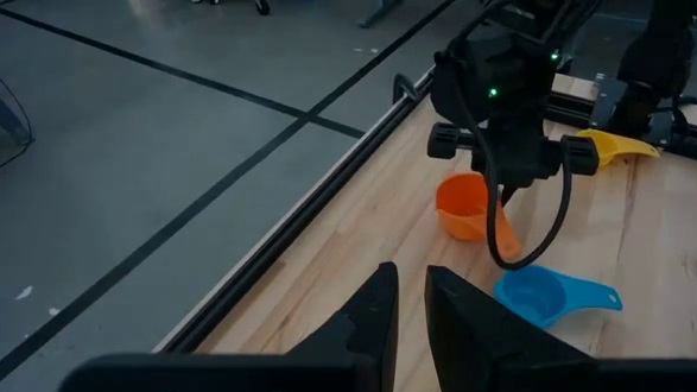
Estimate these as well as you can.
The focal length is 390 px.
Estimate the left/right move needed to align the gripper with the orange cup at (x=466, y=204). Use inches.
right 4.1 in
How far does the hand have to reach forward to get level with the orange cup at (x=466, y=204), in inches?
16.1 in
